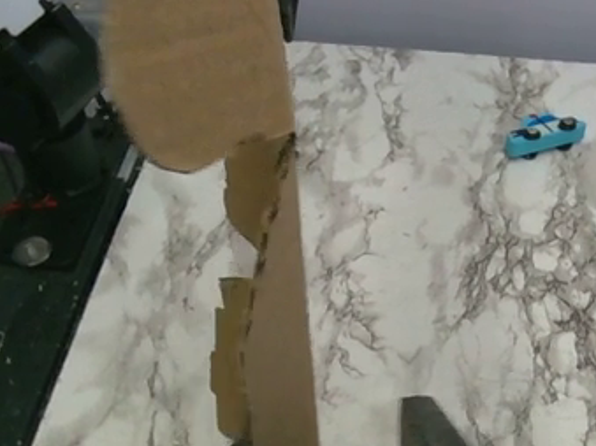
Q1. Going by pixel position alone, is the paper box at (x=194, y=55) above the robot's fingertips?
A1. Yes.

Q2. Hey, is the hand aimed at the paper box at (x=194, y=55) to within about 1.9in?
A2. No.

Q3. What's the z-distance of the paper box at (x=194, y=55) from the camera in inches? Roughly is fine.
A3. 4in.

